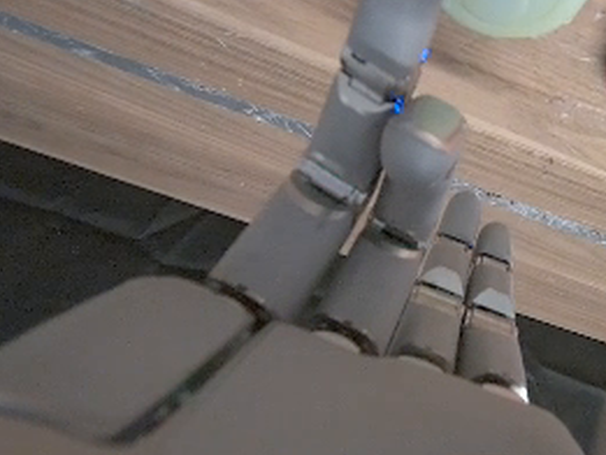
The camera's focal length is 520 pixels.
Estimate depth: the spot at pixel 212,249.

59.8 centimetres

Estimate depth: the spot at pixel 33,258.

60.0 centimetres

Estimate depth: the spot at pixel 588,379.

54.1 centimetres

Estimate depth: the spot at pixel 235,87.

33.9 centimetres

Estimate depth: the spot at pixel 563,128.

23.8 centimetres

